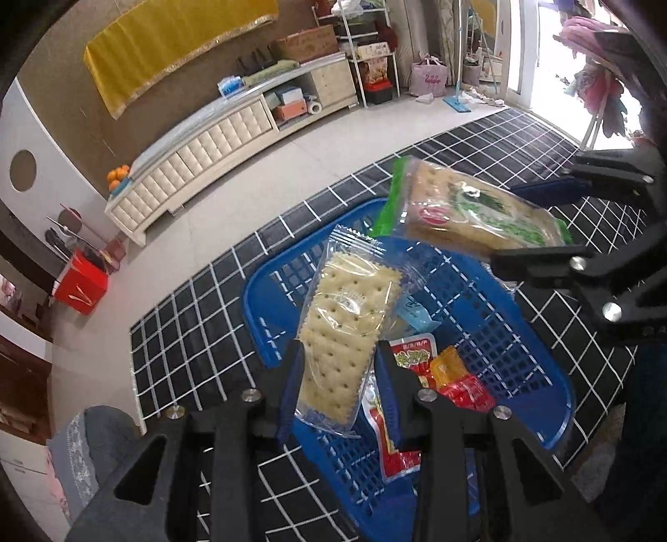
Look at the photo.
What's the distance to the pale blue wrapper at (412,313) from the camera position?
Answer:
Depth: 26.6 centimetres.
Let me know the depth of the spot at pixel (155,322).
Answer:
Around 39.7 centimetres.
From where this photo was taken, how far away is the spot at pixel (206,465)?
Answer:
Roughly 25.3 centimetres.
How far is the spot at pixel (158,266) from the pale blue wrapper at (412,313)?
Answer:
Best guess: 138.7 centimetres.
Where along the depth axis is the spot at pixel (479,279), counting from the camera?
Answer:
Somewhere near 17.3 centimetres.
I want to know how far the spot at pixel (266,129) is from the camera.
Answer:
Close to 128.4 centimetres.
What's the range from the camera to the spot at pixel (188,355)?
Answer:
That's 34.6 centimetres.
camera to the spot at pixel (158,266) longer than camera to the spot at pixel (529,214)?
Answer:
yes
